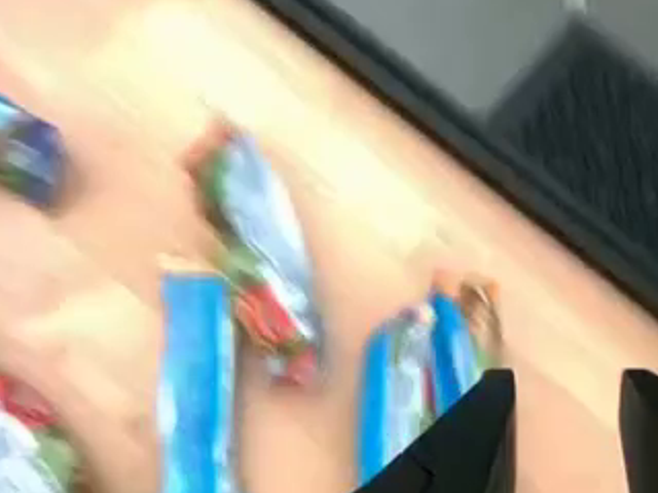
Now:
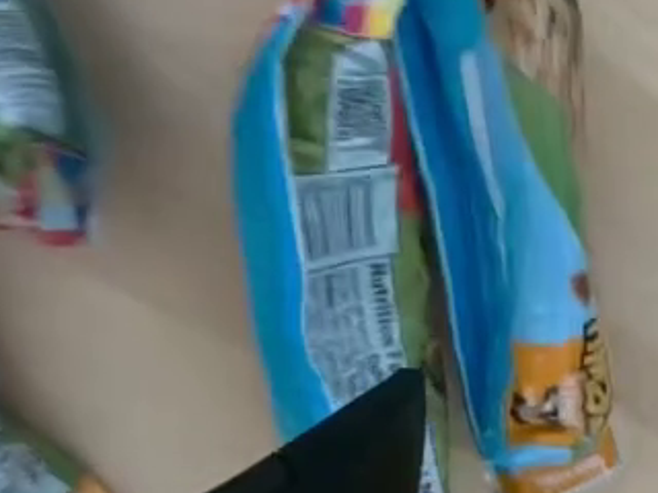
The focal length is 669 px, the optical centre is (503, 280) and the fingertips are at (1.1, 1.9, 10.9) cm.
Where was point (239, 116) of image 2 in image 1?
[371, 349]
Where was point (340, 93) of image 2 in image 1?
[409, 341]
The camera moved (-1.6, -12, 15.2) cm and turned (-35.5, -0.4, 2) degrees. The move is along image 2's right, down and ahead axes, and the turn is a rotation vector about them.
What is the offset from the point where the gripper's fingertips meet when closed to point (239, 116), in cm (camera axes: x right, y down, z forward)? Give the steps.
Same point in image 1: (371, 349)
Lens distortion: small
With the camera's turn undone = (371, 349) rotated by (35.5, 0.4, -2) degrees = (352, -94)
Disparity in y = -94 - 116 = -210 px
Pixels from centre = -94 - 280 = -374 px
Depth = (focal length · move down - pixels from centre · move ahead) / disparity = (669 · (-12) - (-374) · 15.2) / (-210) = (-8028 - (-5684.8)) / (-210) = -2343.2 / (-210) = 11.2 cm
Right of the camera = (x - centre x) · depth / focal length = (239 - 503) · 11.2 / 669 = -4.4 cm
Down from the camera = (y - centre y) · depth / focal length = (116 - 280) · 11.2 / 669 = -2.7 cm
Offset = (right, down, depth) - fingertips = (-4.4, -2.7, 11.2) - (1.1, 1.9, 10.9) = (-5.5, -4.6, 0.3) cm
Would the fingertips close on that exact spot? no
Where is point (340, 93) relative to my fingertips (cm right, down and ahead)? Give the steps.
Same point in image 1: (409, 341)
Lens distortion: small
With the camera's turn undone = (409, 341) rotated by (35.5, 0.4, -2) degrees = (394, -106)
Disparity in y = -106 - 93 = -199 px
Pixels from centre = -106 - 280 = -386 px
Depth = (focal length · move down - pixels from centre · move ahead) / disparity = (669 · (-12) - (-386) · 15.2) / (-199) = (-8028 - (-5867.2)) / (-199) = -2160.8 / (-199) = 10.9 cm
Right of the camera = (x - centre x) · depth / focal length = (340 - 503) · 10.9 / 669 = -2.7 cm
Down from the camera = (y - centre y) · depth / focal length = (93 - 280) · 10.9 / 669 = -3.0 cm
Offset = (right, down, depth) - fingertips = (-2.7, -3.0, 10.9) - (1.1, 1.9, 10.9) = (-3.8, -4.9, 0.0) cm
Would the fingertips close on that exact spot? no
